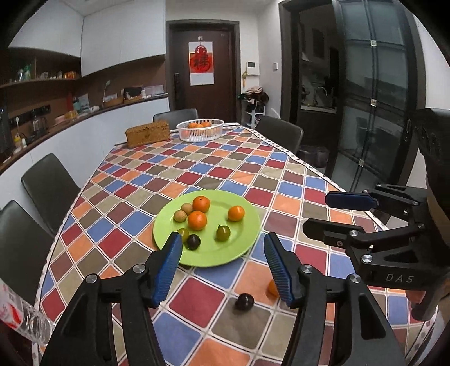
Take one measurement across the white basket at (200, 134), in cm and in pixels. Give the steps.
Real size ≈ 24.0 cm
Opposite edges: (177, 130), (222, 130)
Apparent size = 222 - 177 = 45 px
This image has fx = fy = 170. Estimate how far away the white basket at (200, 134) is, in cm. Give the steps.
Distance = focal length × real size / apparent size = 170 × 24.0 / 45 = 90.7 cm
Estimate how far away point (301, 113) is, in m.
1.910
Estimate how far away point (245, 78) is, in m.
2.033
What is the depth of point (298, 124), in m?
1.890
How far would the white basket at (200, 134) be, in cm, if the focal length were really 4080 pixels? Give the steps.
Distance = focal length × real size / apparent size = 4080 × 24.0 / 45 = 2176.0 cm
